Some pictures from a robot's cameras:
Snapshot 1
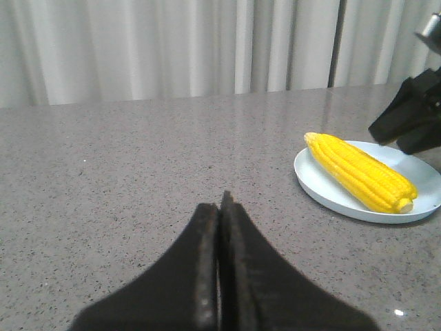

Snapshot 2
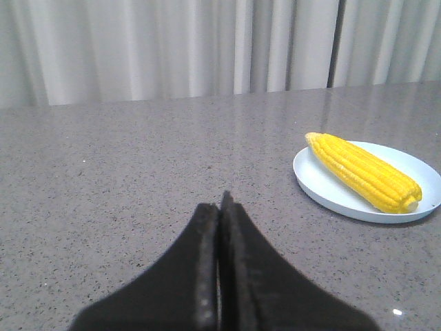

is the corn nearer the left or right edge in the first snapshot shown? Right
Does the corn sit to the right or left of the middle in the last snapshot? Right
